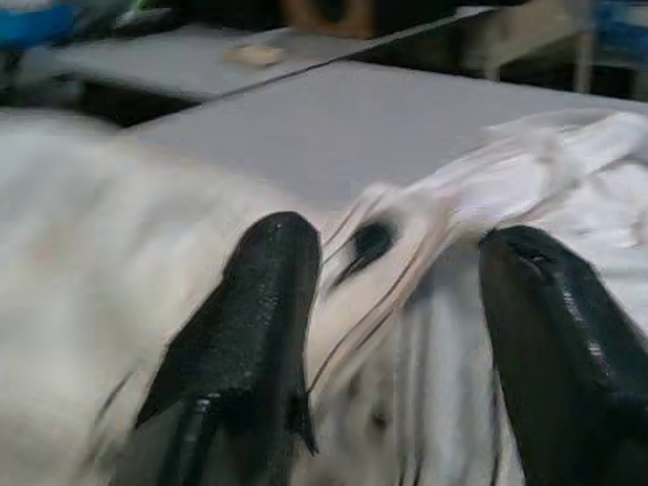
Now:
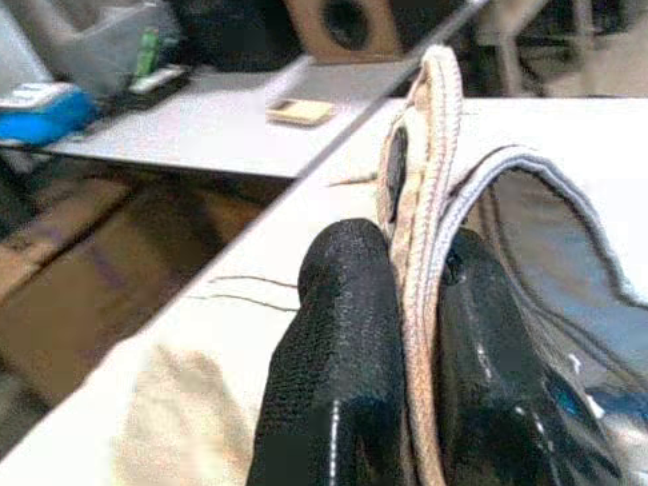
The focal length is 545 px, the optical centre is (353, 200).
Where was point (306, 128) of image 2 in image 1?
[251, 67]
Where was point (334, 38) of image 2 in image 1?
[315, 6]
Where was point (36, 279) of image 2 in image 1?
out of view
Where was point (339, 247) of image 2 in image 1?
on the gripper
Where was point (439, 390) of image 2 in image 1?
on the gripper
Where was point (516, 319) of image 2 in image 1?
on the gripper
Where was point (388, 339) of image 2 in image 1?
on the gripper
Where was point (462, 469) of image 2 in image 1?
on the gripper
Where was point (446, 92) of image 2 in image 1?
moved
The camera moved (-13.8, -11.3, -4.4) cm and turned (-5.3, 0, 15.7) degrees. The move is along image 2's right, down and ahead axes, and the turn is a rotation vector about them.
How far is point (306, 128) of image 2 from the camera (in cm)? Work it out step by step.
In image 1: (251, 67)
Lens distortion: small
With the camera's turn undone = (251, 67) rotated by (5.3, 0, -15.7) degrees = (209, 47)
Shift in x = 209 - 306 = -97 px
Pixels from centre = 209 - 353 = -144 px
Depth = (focal length * move right - pixels from centre * move ahead) / shift = (545 * (-13.8) - (-144) * (-4.4)) / (-97) = (-7521 - 633.6) / (-97) = -8154.6 / (-97) = 84.1 cm
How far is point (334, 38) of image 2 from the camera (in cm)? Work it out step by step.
In image 1: (315, 6)
Lens distortion: small
With the camera's turn undone = (315, 6) rotated by (5.3, 0, -15.7) degrees = (254, -34)
Shift in x = 254 - 334 = -80 px
Pixels from centre = 254 - 353 = -99 px
Depth = (focal length * move right - pixels from centre * move ahead) / shift = (545 * (-13.8) - (-99) * (-4.4)) / (-80) = (-7521 - 435.6) / (-80) = -7956.6 / (-80) = 99.5 cm
